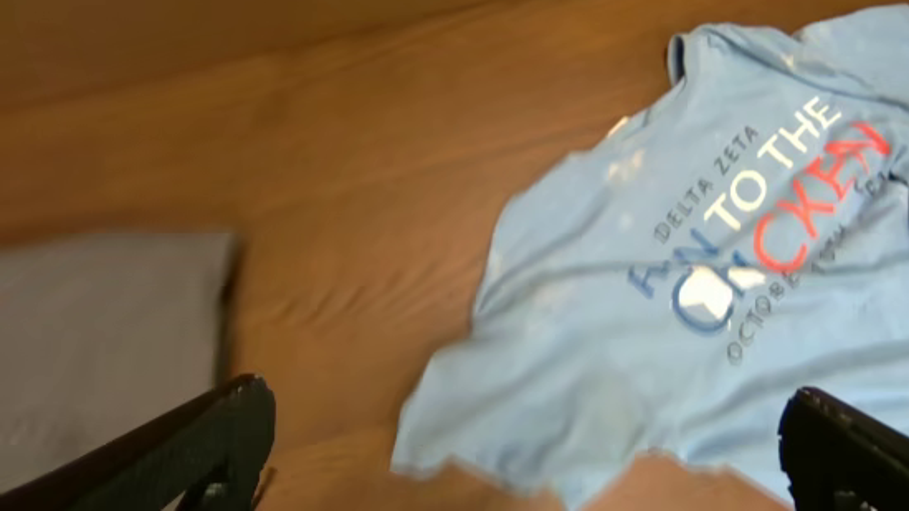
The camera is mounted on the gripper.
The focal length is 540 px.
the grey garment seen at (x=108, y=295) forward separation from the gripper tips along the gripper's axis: 25.3 cm
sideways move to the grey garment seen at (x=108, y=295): Left 31.2 cm
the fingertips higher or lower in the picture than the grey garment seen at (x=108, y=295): Lower
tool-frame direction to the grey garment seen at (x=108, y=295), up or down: Down
